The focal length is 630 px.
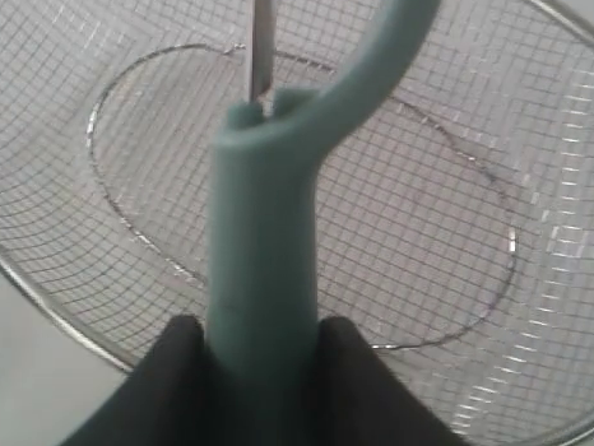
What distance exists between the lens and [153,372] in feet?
0.311

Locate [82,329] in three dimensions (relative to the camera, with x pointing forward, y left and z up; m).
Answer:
(0.220, 0.076, -0.038)

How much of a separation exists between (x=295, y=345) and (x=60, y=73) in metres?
0.263

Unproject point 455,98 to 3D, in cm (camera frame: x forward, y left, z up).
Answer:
(30.5, -7.5, 5.9)

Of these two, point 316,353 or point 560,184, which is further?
point 560,184

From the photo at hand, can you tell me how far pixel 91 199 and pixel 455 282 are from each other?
0.175 meters

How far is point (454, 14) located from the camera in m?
0.284

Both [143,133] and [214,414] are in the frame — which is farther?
[143,133]

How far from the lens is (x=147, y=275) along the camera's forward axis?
0.950 ft

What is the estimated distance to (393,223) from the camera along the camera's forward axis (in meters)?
0.293

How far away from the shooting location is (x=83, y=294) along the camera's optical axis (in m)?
0.287

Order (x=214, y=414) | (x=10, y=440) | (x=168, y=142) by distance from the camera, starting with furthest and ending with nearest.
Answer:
(x=168, y=142)
(x=10, y=440)
(x=214, y=414)

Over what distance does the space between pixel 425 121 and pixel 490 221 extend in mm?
57

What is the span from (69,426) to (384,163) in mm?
185

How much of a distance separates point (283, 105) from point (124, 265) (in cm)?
21.1

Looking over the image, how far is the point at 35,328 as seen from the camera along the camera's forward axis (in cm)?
28.5

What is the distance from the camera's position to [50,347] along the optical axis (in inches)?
11.12

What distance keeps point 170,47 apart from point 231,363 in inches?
10.06

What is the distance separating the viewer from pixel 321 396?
10.7 cm

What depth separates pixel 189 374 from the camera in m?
0.098

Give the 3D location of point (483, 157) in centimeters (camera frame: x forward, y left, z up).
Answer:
(30.0, -8.7, 3.1)

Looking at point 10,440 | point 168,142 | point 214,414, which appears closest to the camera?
point 214,414

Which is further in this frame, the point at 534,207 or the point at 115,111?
the point at 115,111
